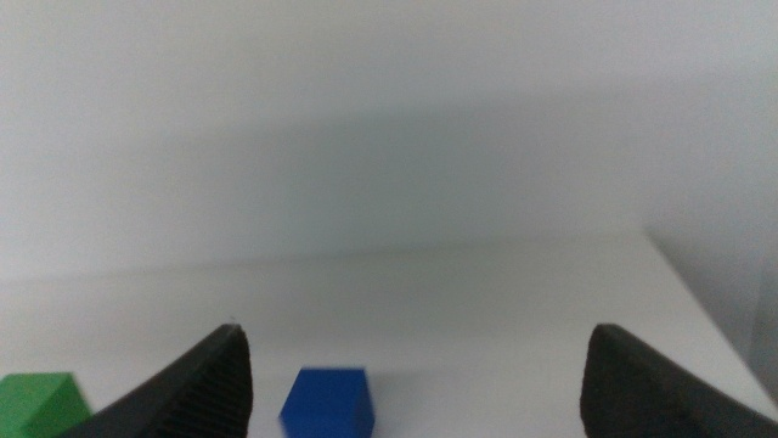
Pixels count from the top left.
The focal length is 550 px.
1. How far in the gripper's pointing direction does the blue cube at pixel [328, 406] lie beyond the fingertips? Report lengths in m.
Still 0.201 m.
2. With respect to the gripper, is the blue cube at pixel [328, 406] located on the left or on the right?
Going by the photo, left.
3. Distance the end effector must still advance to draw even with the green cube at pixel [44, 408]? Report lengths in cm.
The green cube at pixel [44, 408]: 17.0 cm.
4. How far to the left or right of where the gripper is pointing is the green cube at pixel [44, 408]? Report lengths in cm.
It comes to 21.4 cm to the left.
